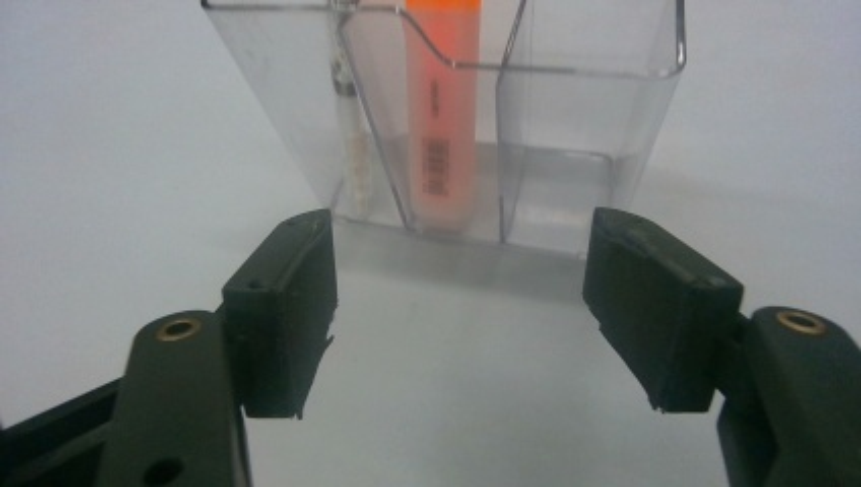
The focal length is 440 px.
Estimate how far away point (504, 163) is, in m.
0.140
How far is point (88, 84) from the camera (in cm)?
29.9
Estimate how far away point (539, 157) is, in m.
0.133
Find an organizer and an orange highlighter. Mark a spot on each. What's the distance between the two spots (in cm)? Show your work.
Organizer: pixel (549, 143), depth ≈ 12.7 cm
Orange highlighter: pixel (441, 90), depth ≈ 12.1 cm
Difference in the image plane ≈ 3.4 cm
Depth difference = 12.7 - 12.1 = 0.6 cm
Total distance = sqrt(difference in the image plane^2 + depth difference^2) = sqrt(3.4^2 + 0.6^2) = 3.5 cm
